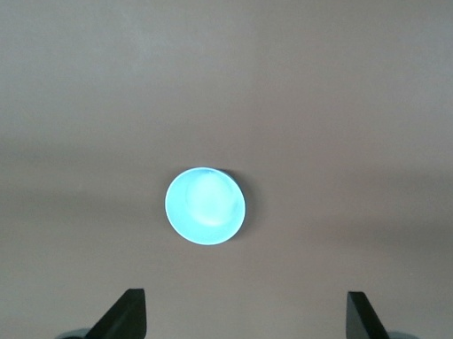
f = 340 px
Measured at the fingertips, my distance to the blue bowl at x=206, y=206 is 393 millimetres.
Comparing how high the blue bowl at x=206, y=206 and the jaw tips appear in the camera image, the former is higher.
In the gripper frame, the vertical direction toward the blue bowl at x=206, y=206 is down.
